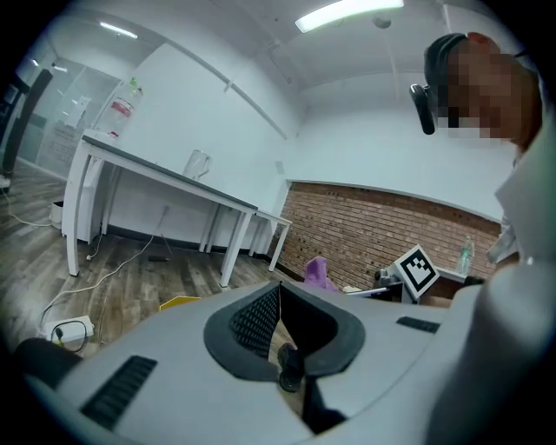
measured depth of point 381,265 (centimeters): 116
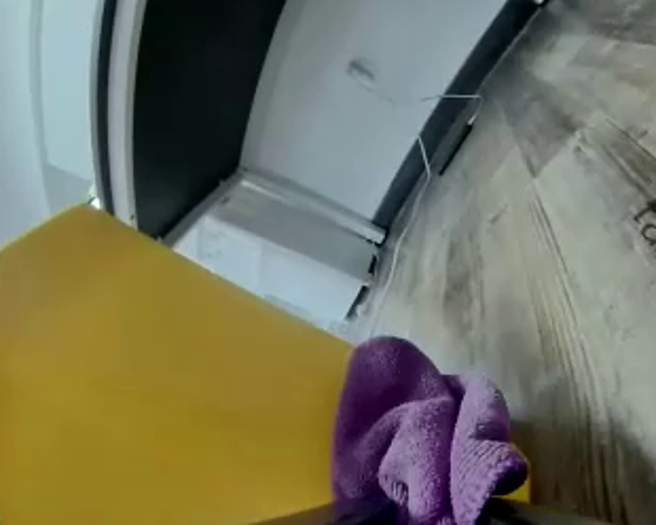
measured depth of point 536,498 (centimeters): 12
